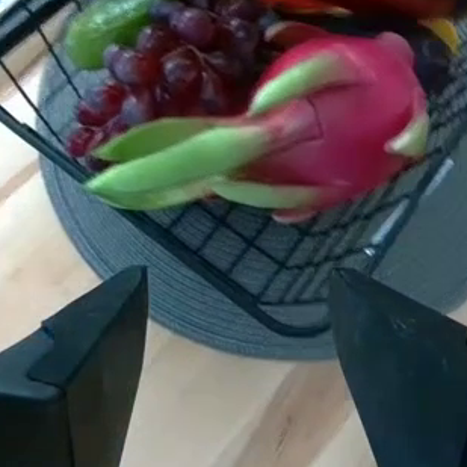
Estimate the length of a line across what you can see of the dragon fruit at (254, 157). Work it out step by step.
Real size: about 13.6 cm
Edges: (159, 207), (415, 74)
Apparent size = sqrt((415 - 159)^2 + (207 - 74)^2) = 288 px
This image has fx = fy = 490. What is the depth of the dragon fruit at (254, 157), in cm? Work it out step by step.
Depth = focal length * real size / apparent size = 490 * 13.6 / 288 = 23.1 cm
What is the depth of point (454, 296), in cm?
31.8
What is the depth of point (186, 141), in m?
0.205
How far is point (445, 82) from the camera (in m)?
0.287
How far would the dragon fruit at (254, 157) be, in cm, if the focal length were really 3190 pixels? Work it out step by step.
Depth = focal length * real size / apparent size = 3190 * 13.6 / 288 = 150.6 cm
